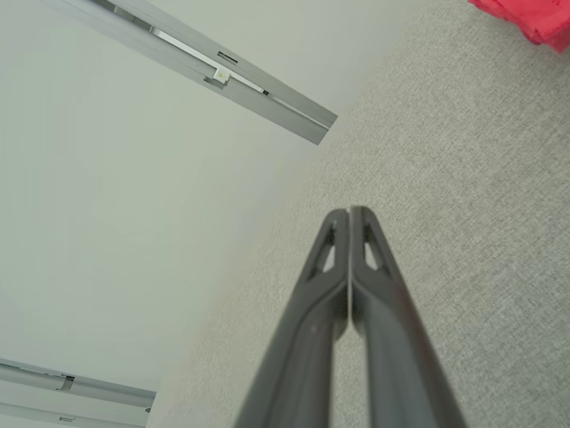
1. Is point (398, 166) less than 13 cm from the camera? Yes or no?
no
